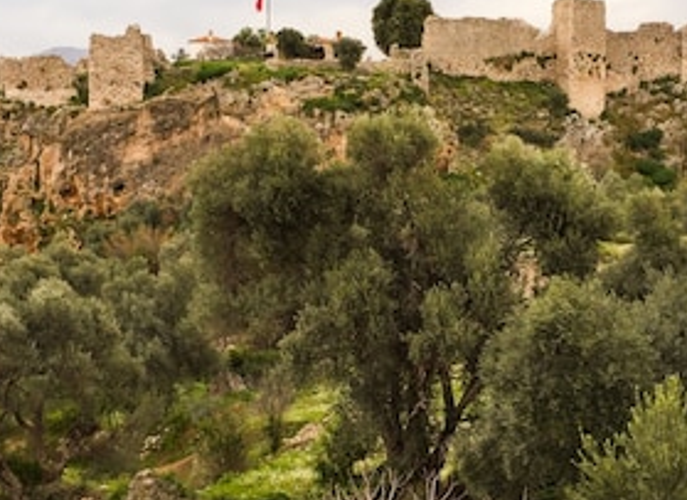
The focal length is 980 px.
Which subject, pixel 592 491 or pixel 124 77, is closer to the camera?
pixel 592 491

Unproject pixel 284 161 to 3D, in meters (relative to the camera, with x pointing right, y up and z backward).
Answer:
(-1.15, 1.73, -19.54)

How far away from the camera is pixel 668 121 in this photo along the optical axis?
63.4m

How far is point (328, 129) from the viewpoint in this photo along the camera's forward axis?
2259 inches

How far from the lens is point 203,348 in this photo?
31780mm

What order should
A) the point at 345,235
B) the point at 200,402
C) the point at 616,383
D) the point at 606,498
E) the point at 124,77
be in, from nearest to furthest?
the point at 606,498, the point at 616,383, the point at 345,235, the point at 200,402, the point at 124,77

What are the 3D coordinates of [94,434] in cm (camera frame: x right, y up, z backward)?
(-788, -588, -3124)

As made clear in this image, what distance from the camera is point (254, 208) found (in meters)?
19.6

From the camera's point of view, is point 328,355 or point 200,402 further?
point 200,402

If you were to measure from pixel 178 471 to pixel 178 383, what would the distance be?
6458 millimetres

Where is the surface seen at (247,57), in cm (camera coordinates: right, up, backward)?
(-689, 1383, -7222)

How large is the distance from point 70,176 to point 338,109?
656 inches

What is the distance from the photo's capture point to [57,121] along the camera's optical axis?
61.5m

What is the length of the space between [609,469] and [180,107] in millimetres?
52459

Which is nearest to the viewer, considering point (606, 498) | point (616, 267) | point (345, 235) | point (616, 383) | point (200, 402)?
point (606, 498)

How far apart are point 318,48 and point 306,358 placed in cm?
5553

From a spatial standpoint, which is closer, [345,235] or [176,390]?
[345,235]

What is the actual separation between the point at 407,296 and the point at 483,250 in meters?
1.79

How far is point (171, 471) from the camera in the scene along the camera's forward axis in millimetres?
26574

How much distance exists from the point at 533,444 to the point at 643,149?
49.7 meters

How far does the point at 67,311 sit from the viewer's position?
25.5 metres

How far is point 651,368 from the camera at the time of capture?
1674 cm

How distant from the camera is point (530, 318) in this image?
1681 centimetres
